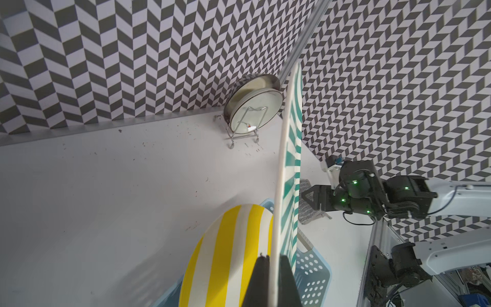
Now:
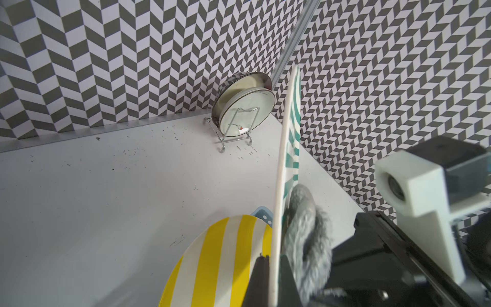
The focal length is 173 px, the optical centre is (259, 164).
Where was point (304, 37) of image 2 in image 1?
[311, 41]
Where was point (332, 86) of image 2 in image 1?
[336, 89]
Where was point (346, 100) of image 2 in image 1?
[349, 103]
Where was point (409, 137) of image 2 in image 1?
[408, 140]
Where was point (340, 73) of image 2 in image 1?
[344, 77]
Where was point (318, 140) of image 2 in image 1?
[321, 141]
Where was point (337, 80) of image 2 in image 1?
[342, 83]
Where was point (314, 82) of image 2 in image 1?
[319, 84]
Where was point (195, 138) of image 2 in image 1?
[206, 133]
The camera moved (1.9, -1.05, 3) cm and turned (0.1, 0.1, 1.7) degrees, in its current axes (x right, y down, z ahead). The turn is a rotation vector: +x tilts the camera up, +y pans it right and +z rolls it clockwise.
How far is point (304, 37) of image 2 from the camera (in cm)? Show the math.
Same point in image 1: (311, 41)
Lens distortion: small, but non-square pixels can throw off triangulation
Depth by eye ≈ 62.9 cm
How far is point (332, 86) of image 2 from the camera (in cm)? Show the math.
Same point in image 1: (336, 89)
Lens distortion: small, but non-square pixels can throw off triangulation
Depth by eye ≈ 63.8 cm
